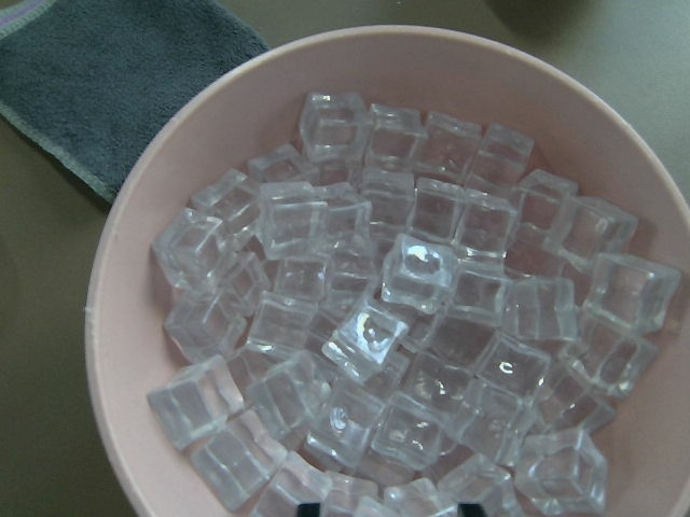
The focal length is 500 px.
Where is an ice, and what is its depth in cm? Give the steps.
Pixel: (192, 406)
Endpoints: (158, 421), (234, 381)
Size in pixels = sqrt((234 - 158)**2 + (421 - 381)**2) = 86 px
Physical size ~ 2.9 cm
Distance = focal length * physical size / size in pixels = 500 * 2.9 / 86 = 16.9 cm
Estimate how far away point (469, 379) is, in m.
0.200
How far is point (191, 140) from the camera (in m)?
0.177
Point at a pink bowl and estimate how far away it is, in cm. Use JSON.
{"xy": [470, 78], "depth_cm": 19.9}
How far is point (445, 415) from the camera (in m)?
0.198
